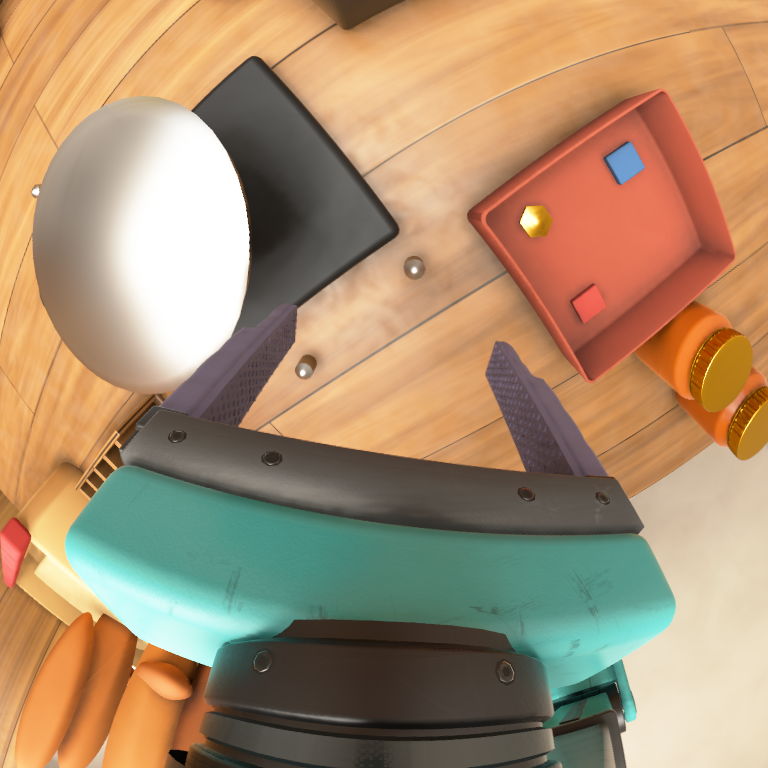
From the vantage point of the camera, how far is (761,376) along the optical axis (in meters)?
0.220

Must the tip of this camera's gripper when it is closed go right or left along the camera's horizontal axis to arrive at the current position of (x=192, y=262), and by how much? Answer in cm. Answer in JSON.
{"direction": "left", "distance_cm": 10.3}

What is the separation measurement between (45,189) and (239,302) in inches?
6.72

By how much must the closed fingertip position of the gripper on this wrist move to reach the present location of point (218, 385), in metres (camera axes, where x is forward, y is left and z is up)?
(-0.095, 0.064, -0.027)

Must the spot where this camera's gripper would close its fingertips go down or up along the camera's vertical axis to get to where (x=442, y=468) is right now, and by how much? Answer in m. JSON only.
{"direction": "down", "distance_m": 0.046}

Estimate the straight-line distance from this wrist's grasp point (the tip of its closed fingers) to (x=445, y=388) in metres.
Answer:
0.162

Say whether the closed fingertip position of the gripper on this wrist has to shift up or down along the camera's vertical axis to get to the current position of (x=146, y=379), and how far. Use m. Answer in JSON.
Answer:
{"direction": "down", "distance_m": 0.023}

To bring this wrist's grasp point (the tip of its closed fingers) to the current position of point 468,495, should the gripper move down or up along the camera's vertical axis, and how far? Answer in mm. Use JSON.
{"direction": "down", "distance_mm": 51}

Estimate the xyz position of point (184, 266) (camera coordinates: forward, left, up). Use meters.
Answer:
(0.153, 0.102, 0.060)

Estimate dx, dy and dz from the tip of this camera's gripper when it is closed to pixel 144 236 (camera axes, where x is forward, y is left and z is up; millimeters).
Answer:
(-63, 133, 52)

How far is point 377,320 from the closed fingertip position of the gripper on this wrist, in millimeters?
122

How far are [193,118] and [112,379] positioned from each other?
0.173m

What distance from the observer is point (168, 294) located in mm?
160

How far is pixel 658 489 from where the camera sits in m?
1.301

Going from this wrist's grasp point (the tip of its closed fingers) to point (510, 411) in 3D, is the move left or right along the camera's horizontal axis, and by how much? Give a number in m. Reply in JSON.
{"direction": "right", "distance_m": 0.056}

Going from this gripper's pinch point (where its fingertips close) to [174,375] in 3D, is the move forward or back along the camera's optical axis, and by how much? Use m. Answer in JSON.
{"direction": "back", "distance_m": 0.022}

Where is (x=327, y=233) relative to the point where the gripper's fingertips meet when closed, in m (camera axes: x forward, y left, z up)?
(0.061, 0.053, 0.098)

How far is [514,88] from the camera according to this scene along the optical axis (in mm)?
209

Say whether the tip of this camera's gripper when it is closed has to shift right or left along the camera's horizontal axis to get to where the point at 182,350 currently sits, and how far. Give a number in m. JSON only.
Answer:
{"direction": "left", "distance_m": 0.121}

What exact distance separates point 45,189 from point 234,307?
16.9 cm
